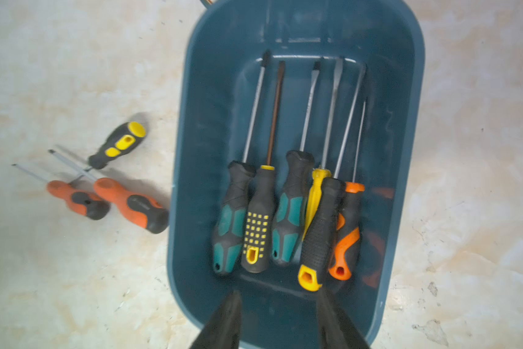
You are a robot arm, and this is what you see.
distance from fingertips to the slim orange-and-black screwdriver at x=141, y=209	196 mm.
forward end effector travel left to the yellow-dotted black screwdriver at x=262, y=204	98 mm.
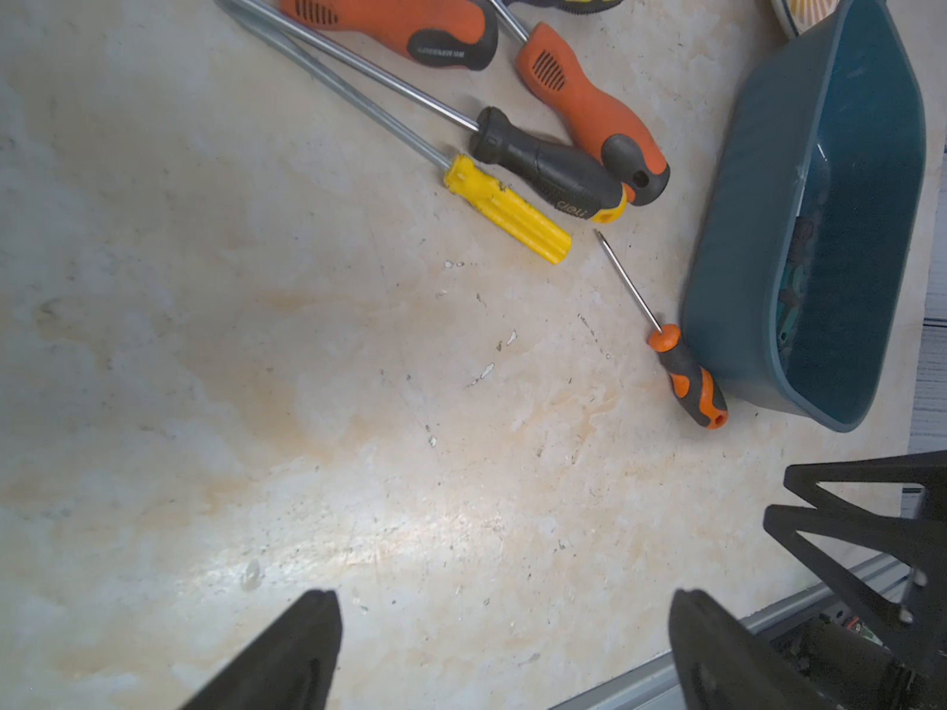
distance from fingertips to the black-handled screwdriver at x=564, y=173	172 mm.
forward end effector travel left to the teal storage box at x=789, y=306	244 mm.
